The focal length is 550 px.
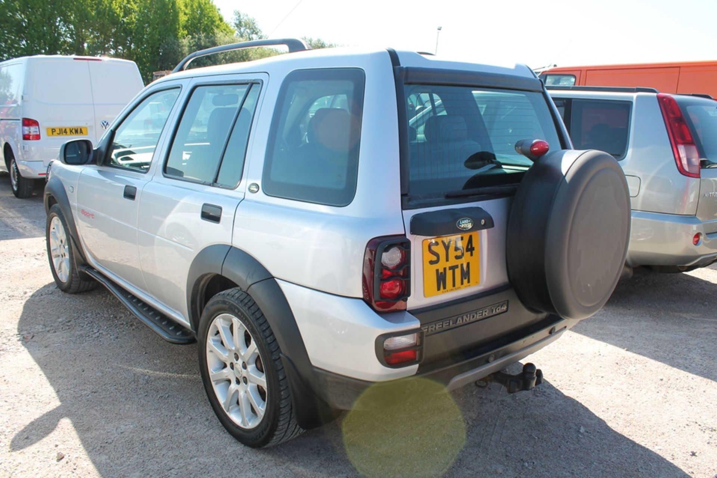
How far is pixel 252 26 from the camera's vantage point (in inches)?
2825

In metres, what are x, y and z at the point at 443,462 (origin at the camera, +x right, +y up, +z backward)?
(0.40, -1.06, -2.61)

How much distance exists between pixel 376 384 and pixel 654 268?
13.1 feet

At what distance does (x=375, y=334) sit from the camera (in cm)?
203

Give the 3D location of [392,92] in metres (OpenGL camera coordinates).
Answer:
(0.13, 0.58, -2.17)

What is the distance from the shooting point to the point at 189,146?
3105 millimetres

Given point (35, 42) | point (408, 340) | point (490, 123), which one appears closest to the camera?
point (408, 340)

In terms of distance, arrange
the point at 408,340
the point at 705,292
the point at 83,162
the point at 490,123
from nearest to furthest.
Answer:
the point at 408,340 < the point at 490,123 < the point at 83,162 < the point at 705,292

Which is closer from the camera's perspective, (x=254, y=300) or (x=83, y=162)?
(x=254, y=300)

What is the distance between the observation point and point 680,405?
3.17 m

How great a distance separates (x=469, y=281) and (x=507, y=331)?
1.31ft

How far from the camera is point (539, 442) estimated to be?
279 centimetres

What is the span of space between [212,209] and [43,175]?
709cm

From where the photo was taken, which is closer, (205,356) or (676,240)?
(205,356)

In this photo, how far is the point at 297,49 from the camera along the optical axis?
316 centimetres

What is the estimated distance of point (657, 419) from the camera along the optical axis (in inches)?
119

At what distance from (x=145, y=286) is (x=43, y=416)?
927 mm

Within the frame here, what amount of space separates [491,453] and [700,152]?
3164 millimetres

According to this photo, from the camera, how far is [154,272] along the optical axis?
3.32 meters

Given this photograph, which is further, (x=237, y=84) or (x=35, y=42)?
(x=35, y=42)

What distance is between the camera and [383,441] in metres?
2.79

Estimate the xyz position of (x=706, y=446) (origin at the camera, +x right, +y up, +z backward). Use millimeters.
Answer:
(1755, -1045, -2791)

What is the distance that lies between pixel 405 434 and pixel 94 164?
292cm
